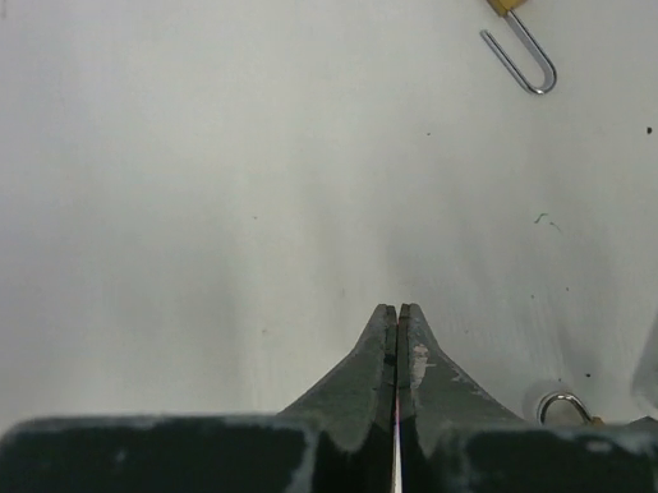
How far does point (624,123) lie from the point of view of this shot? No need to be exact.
13 inches
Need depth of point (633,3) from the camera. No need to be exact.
13 inches
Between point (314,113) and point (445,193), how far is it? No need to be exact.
3 inches
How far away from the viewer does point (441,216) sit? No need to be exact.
12 inches
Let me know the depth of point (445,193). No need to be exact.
12 inches
